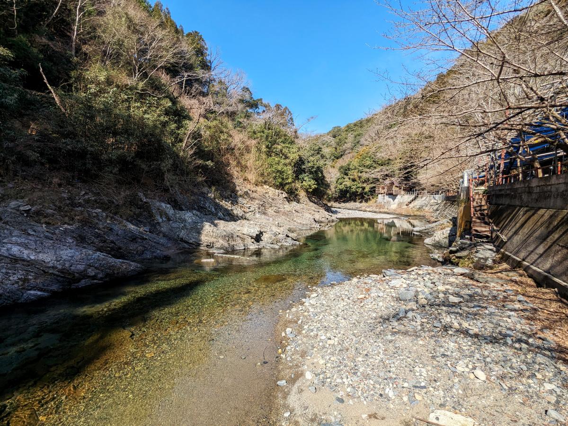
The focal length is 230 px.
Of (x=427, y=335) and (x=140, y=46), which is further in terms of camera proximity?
(x=140, y=46)

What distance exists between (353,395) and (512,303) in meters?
4.85

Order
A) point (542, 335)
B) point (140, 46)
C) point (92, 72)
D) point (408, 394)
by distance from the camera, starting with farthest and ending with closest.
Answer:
point (140, 46)
point (92, 72)
point (542, 335)
point (408, 394)

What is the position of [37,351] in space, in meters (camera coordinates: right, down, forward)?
(-4.82, 2.71, 4.57)

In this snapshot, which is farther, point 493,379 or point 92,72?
point 92,72

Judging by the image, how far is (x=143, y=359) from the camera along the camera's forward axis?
445 centimetres

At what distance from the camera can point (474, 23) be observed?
3.41 m

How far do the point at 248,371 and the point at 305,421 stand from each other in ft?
4.67

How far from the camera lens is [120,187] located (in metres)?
12.1

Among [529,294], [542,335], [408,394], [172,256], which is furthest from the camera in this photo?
[172,256]

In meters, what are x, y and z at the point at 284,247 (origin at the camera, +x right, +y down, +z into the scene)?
(0.01, 2.17, 14.79)

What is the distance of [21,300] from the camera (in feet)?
20.8

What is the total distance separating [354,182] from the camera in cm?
4712

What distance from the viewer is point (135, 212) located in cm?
1192

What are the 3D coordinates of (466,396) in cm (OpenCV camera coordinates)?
(246, 247, 315)

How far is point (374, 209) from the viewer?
149ft

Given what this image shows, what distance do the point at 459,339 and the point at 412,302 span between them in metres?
1.60

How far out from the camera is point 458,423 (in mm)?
2760

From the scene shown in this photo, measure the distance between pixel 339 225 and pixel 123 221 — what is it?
21.7 meters

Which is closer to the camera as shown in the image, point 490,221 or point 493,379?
point 493,379

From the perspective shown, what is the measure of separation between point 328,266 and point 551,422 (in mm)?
8399

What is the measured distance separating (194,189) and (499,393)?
17726 mm

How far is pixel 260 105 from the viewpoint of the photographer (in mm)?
37625
